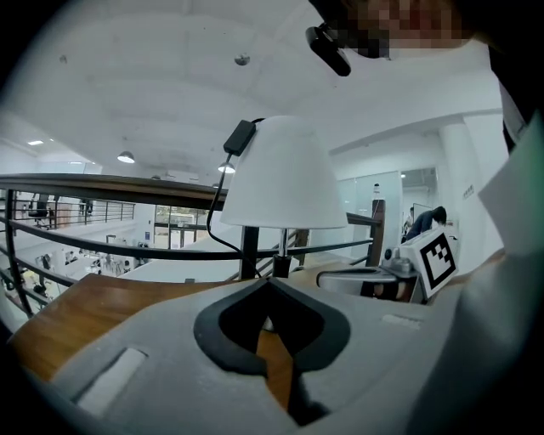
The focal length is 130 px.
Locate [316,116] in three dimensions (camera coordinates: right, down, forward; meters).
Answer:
(0.914, -2.021, 2.136)

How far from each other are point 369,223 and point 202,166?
6.940m

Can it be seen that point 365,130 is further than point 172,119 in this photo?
No

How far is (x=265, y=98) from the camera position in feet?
7.807

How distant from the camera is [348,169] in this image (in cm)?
338.7

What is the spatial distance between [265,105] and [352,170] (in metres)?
2.957

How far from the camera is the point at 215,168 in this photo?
235.53 inches

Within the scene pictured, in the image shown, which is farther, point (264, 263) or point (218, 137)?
point (218, 137)

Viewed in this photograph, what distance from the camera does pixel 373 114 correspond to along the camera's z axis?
3.982 ft

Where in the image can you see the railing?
(102, 183)

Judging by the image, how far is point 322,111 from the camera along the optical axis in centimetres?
199.7

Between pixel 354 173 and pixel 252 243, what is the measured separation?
3.946m

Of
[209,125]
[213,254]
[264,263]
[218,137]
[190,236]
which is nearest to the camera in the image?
[213,254]

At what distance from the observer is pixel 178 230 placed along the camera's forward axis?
21.101 feet

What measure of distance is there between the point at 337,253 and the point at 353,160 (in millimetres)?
2877

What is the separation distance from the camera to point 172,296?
0.248 metres

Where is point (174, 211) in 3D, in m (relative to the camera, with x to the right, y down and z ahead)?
(-5.451, -0.295, 6.234)

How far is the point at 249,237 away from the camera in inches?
18.91
